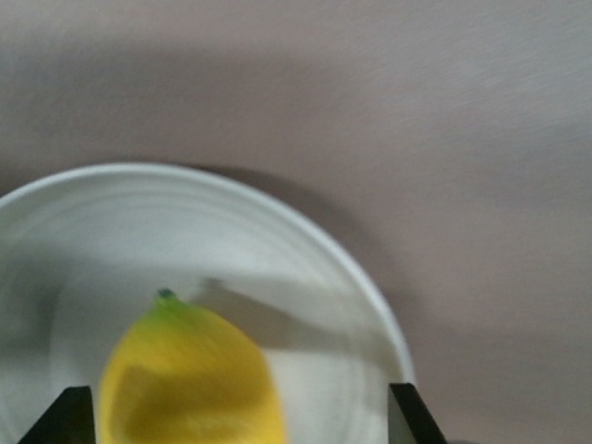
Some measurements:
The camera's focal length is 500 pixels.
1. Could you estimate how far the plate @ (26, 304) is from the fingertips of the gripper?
9.6 cm
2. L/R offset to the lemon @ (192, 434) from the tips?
Left by 1.4 cm
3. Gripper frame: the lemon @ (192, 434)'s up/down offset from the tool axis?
Down by 0.6 cm
